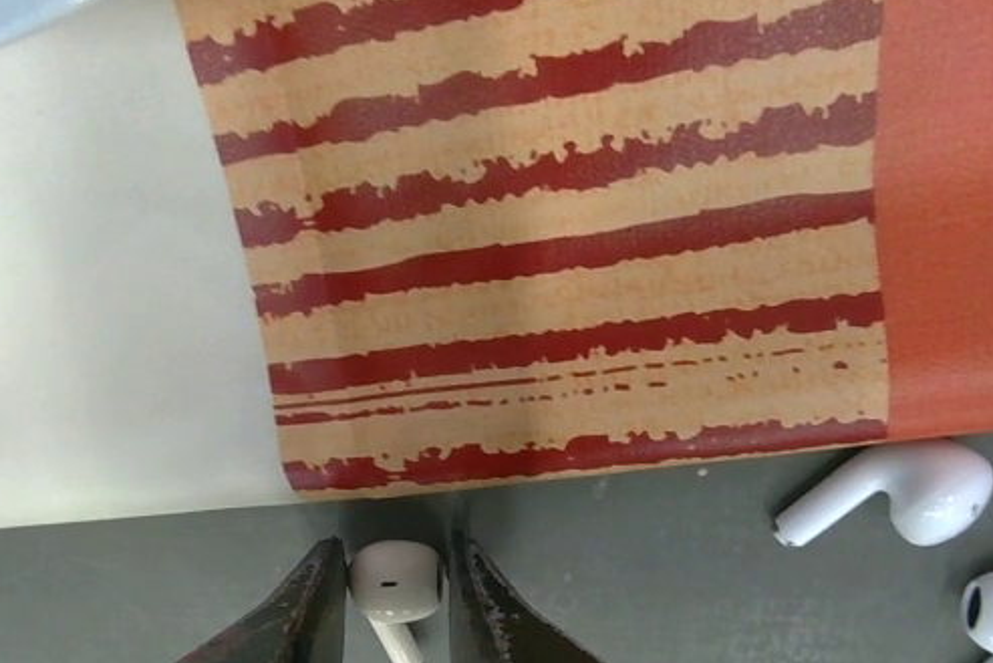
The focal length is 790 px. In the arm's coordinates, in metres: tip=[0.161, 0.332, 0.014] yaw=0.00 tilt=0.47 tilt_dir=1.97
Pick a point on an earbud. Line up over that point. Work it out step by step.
Earbud: at (935, 482)
Spot straight below the gripper: (398, 554)
Error right in the picture ≈ 0.084 m
Error up in the picture ≈ 0.028 m
Picture right, in the arm's axes = (cos(yaw), sin(yaw)) = (cos(0.00), sin(0.00)) = (1.000, 0.000)
Picture up, in the arm's axes = (-sin(yaw), cos(yaw)) = (0.000, 1.000)
Move = error right * picture right + error up * picture up = 0.084 * (1.000, 0.000) + 0.028 * (0.000, 1.000) = (0.084, 0.028) m
Goal = tip + move = (0.161, 0.332) + (0.084, 0.028) = (0.245, 0.360) m
Distance to move = sqrt(0.084^2 + 0.028^2) = 0.089 m
Lined up before the move (within 0.02 m)? 0.089 >= 0.02, so no
